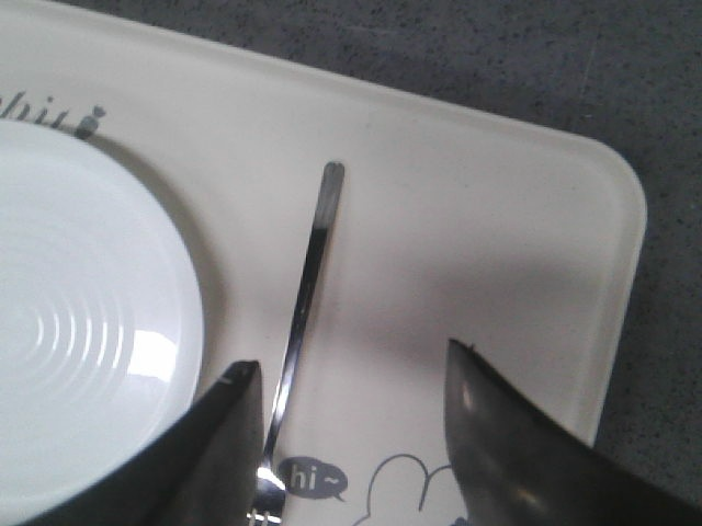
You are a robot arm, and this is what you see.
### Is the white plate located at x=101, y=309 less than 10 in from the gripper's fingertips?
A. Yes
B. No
A.

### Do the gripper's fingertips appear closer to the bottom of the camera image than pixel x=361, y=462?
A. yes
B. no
B.

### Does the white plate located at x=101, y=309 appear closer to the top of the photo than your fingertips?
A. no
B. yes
B.

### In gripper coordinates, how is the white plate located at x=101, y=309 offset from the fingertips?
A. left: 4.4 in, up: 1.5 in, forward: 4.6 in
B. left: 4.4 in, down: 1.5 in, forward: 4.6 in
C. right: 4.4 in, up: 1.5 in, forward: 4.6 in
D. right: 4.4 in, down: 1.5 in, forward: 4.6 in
B.

